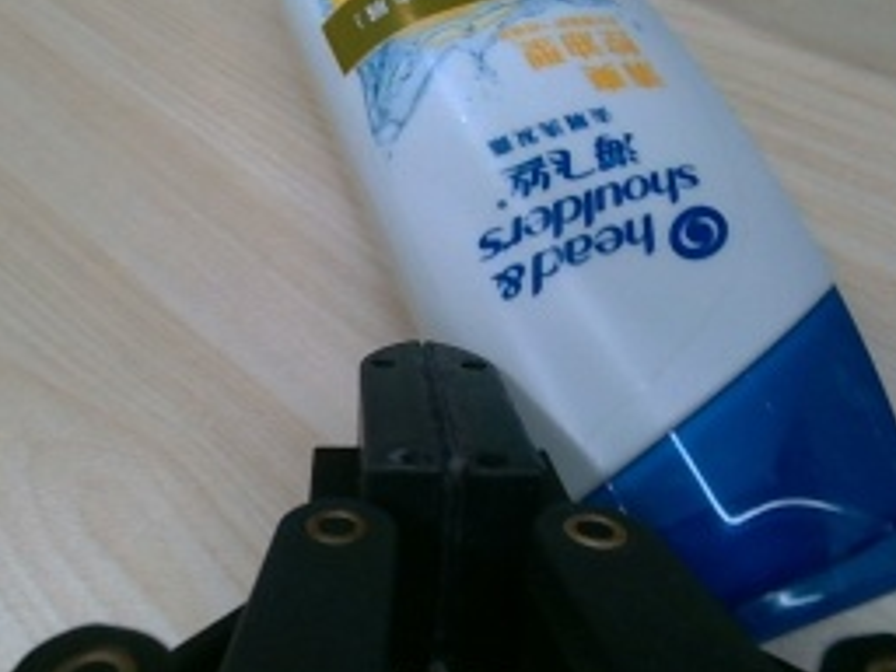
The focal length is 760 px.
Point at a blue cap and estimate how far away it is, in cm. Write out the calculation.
Pixel: (771, 488)
Edges: (713, 400), (875, 593)
Apparent span = √((875 - 713)² + (593 - 400)²) = 252 px
True span ≈ 3.2 cm
Depth = focal length · true span / apparent span = 760 · 3.2 / 252 = 9.7 cm
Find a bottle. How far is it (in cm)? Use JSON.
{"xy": [607, 253], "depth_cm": 11.1}
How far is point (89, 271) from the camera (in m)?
0.158
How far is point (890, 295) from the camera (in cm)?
12.5
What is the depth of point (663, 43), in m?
0.124
